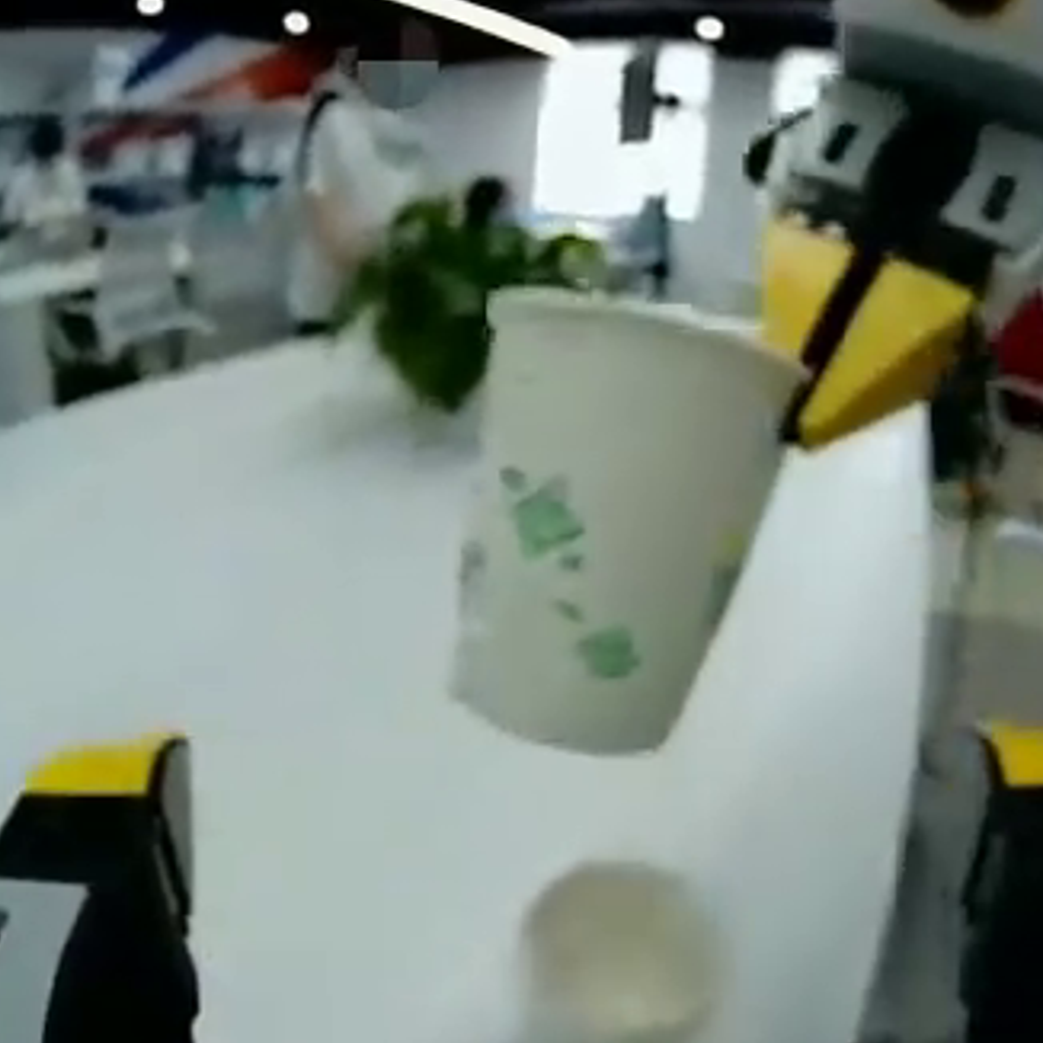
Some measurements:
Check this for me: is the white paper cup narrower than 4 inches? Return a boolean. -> true
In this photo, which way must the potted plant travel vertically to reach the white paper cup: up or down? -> down
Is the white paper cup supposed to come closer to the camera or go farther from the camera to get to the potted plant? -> farther
